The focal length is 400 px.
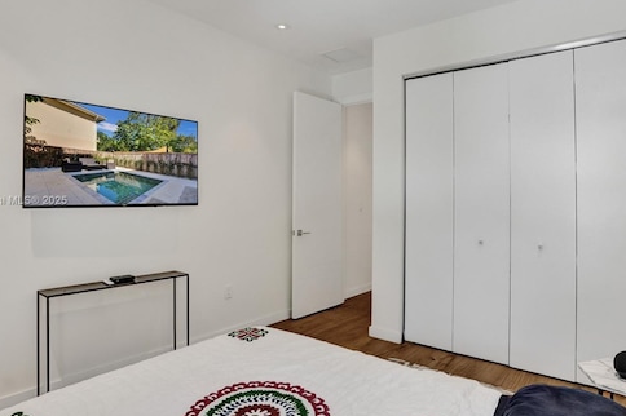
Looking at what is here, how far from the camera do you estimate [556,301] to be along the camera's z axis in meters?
2.89

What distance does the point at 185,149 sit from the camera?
130 inches

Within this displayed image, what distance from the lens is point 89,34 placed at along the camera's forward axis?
2.74 m

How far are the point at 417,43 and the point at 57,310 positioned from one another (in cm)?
340

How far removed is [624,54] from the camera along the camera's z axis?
264cm

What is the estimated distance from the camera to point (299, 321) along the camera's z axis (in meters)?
4.24

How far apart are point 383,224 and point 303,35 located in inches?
73.5

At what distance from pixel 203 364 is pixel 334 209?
120 inches

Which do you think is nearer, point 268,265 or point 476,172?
point 476,172

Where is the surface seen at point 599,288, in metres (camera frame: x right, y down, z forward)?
(1.94, 0.55, 2.74)

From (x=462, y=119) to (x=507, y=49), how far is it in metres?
0.60

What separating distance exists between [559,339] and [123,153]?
3.38m

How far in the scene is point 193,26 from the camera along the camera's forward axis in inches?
132

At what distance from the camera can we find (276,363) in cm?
181

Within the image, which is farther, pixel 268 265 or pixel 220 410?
pixel 268 265

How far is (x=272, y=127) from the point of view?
409 cm

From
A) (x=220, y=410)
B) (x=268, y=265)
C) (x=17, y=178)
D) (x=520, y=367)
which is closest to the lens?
(x=220, y=410)

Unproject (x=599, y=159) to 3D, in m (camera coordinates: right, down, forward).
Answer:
(1.94, -0.33, 2.72)

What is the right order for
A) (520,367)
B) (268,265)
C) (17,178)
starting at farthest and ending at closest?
(268,265), (520,367), (17,178)

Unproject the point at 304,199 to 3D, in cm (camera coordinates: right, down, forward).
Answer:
(-9, -9, 427)

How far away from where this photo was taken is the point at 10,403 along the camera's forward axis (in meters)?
2.45

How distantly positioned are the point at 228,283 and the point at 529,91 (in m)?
2.94

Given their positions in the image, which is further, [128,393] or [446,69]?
[446,69]
